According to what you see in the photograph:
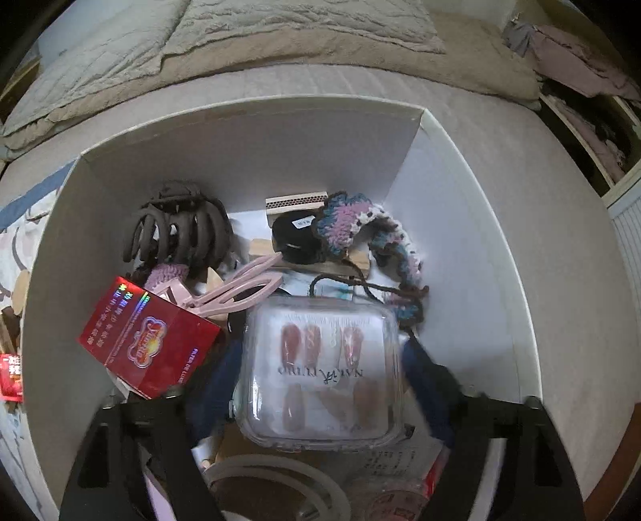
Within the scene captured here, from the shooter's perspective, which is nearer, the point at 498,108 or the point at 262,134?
the point at 262,134

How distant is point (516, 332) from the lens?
0.286 ft

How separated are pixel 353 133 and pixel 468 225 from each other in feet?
0.287

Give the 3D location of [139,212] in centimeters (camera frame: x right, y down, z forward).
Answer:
(-13.0, -4.8, 13.8)

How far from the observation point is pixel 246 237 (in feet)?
0.610

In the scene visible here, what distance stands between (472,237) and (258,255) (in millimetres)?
141

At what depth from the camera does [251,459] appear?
90 mm

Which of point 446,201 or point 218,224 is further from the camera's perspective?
point 218,224

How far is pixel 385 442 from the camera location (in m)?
0.090

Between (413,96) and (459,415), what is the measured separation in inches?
19.28

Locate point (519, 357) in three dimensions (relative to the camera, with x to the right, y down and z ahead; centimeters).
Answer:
(9.0, 3.5, 8.4)

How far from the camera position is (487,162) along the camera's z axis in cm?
30.3

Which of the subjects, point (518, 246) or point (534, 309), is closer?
point (534, 309)

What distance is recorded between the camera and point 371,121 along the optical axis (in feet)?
0.415

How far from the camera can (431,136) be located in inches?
4.99

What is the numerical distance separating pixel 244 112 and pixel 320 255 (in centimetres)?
10.3

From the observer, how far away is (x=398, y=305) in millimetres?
154
